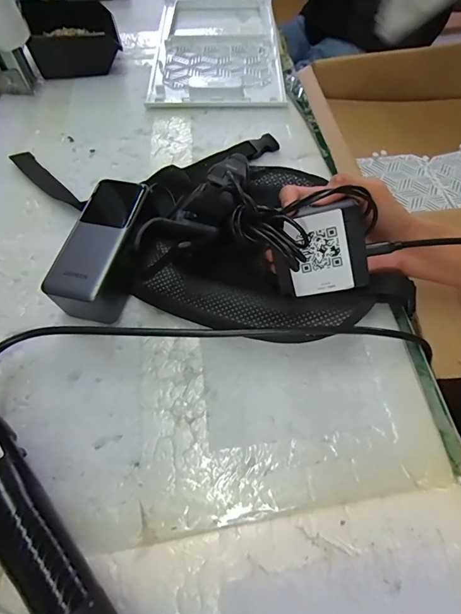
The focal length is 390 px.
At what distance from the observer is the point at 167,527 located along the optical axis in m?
0.275

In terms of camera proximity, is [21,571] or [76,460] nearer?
[21,571]

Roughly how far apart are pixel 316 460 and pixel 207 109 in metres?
0.478

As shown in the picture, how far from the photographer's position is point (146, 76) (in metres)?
0.596

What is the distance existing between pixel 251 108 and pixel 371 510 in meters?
0.504

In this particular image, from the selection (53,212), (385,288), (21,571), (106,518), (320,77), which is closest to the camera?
(21,571)

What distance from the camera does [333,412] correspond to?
31.3 centimetres

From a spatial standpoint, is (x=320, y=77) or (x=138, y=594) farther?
(x=320, y=77)

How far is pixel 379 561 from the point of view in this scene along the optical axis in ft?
0.829

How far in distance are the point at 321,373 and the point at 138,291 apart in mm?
187

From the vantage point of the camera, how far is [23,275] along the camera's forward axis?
393mm

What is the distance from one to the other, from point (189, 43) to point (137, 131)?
0.245 meters

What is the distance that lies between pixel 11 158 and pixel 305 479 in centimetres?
48.1

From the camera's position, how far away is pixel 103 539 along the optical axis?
272 mm

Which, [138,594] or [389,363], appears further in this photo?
[389,363]

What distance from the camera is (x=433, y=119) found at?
76.1 centimetres

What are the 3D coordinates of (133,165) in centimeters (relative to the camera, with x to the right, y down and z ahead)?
(-12.1, -17.9, 48.5)

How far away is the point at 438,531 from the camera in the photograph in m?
0.257

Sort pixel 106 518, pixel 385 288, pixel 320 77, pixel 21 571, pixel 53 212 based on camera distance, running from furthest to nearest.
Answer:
pixel 320 77
pixel 53 212
pixel 385 288
pixel 106 518
pixel 21 571

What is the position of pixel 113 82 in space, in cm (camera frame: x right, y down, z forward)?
(-17.9, -34.4, 59.1)

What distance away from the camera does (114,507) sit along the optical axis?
0.938ft

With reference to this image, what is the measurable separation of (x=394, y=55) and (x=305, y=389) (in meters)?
0.720

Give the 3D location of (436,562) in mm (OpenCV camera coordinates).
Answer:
(135, 167, 251)
